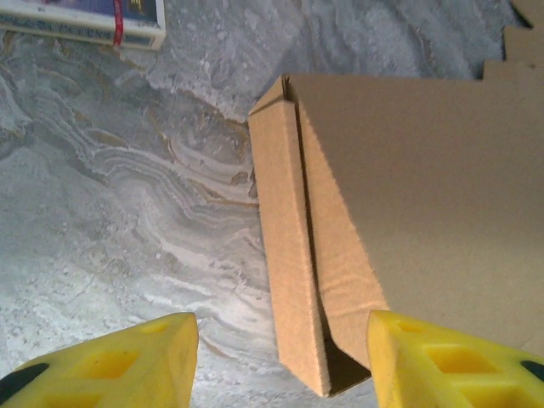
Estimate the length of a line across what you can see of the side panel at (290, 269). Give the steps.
Actual size ≈ 13.8 cm
Opposite edges: (269, 102), (306, 385)
Size in the image = √((306 - 269)² + (385 - 102)²) = 285 px
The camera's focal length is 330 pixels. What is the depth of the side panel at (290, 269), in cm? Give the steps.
Distance = focal length × actual size / size in the image = 330 × 13.8 / 285 = 16.0 cm
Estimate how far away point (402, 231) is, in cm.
14.0
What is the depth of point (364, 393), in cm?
22.8
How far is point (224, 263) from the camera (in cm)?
17.5
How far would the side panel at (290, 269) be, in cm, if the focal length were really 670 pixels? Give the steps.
Distance = focal length × actual size / size in the image = 670 × 13.8 / 285 = 32.4 cm
